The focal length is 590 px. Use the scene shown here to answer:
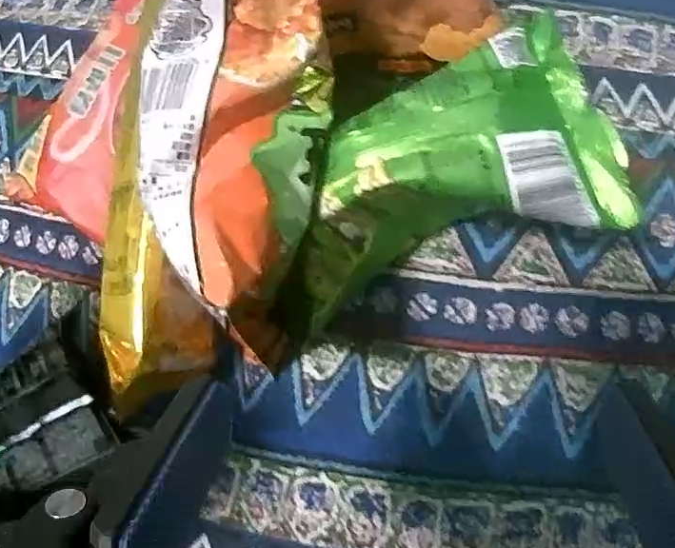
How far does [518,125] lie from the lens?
16.6cm

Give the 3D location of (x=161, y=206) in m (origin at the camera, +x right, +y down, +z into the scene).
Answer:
(-0.047, -0.017, 0.151)

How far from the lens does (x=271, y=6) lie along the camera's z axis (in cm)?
16.3

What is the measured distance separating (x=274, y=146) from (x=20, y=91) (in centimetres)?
19.3

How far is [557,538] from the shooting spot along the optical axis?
0.175 metres

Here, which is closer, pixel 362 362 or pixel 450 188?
pixel 450 188

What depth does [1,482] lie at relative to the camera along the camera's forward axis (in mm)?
172

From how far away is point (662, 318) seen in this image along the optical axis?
19.6cm

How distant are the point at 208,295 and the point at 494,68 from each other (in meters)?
0.112

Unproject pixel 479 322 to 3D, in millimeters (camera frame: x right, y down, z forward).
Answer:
(52, 18, 211)

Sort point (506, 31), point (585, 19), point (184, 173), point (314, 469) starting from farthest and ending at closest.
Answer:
point (585, 19) → point (314, 469) → point (506, 31) → point (184, 173)

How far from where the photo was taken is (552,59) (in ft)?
0.565

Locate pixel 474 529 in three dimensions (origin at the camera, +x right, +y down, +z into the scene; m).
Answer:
(0.044, 0.087, 0.181)

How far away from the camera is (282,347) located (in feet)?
0.702

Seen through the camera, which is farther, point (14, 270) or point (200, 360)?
point (14, 270)

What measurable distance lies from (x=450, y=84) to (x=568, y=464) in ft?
0.441

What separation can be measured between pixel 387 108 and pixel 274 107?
0.035m

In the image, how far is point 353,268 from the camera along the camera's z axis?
0.661 feet

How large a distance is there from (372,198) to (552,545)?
0.130 meters

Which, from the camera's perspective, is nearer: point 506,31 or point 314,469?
point 506,31

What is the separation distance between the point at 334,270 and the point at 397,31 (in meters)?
0.087

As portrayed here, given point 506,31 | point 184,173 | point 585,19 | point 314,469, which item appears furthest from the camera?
point 585,19

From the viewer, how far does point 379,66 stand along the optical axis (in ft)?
0.678
